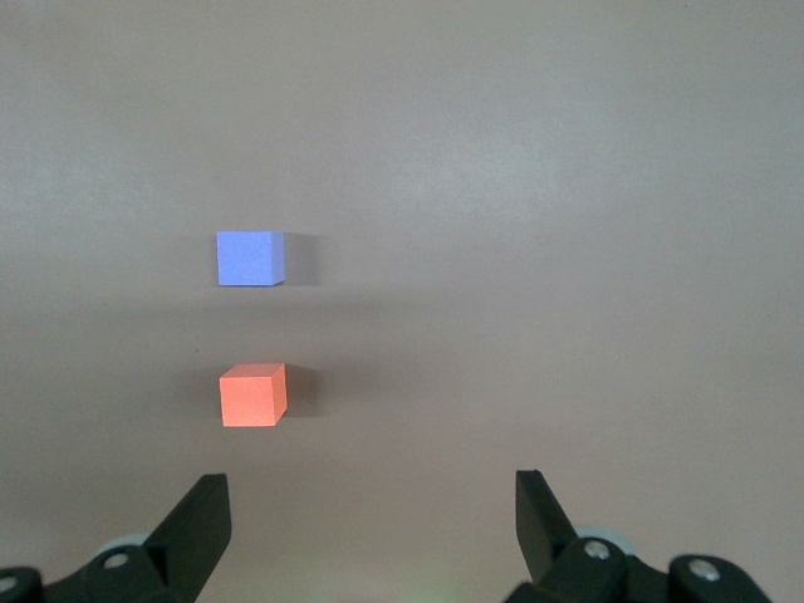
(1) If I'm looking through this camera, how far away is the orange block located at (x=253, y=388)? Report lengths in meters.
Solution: 0.563
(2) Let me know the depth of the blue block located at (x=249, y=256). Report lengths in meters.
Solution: 0.537
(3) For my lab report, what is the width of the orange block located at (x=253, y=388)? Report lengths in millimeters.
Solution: 74
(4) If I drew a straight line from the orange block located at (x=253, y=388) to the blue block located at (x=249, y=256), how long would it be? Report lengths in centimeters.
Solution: 15.3
